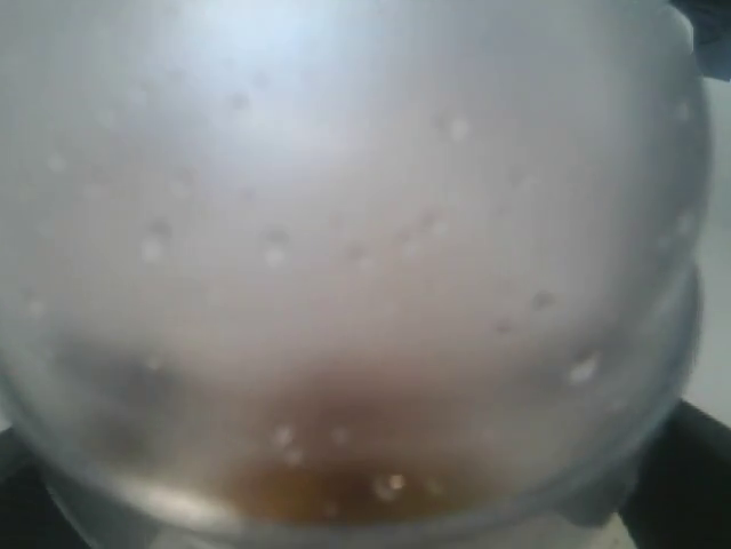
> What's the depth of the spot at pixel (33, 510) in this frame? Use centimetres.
8.2
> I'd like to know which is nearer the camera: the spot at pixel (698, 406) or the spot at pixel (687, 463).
spot at pixel (687, 463)
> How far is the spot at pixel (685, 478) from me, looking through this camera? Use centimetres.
8.9
